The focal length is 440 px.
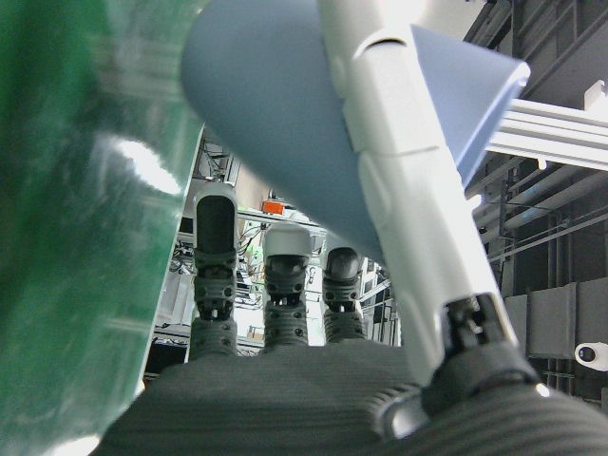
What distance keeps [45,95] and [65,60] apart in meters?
0.013

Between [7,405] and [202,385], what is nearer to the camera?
[202,385]

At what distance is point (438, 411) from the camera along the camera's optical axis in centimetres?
7.3

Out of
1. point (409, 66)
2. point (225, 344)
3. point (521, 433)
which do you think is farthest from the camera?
point (225, 344)

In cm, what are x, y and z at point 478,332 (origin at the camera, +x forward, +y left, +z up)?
(7.3, -2.9, -1.7)

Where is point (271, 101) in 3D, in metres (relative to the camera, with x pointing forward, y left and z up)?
(0.125, 0.010, 0.037)

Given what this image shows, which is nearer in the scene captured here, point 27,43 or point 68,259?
point 27,43

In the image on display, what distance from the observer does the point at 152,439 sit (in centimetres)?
8.1

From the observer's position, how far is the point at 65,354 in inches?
5.86

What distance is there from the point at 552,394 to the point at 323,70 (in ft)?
0.295

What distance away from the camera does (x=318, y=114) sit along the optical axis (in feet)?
0.385

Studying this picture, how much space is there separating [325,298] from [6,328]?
0.398 feet

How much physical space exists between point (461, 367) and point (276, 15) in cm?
10.7

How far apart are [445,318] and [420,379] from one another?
0.040 feet

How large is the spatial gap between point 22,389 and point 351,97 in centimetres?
12.2

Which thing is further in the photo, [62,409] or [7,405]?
[62,409]

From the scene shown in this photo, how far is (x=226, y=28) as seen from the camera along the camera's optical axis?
0.436ft

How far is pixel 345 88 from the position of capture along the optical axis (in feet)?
0.308

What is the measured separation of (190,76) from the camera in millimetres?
141

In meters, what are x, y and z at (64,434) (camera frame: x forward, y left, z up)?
(0.156, 0.086, -0.072)

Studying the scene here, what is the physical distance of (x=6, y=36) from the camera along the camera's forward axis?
97mm

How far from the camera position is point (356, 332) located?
19.5 centimetres

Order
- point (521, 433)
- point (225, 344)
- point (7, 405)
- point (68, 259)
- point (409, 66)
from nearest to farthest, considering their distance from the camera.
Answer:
1. point (521, 433)
2. point (409, 66)
3. point (7, 405)
4. point (68, 259)
5. point (225, 344)
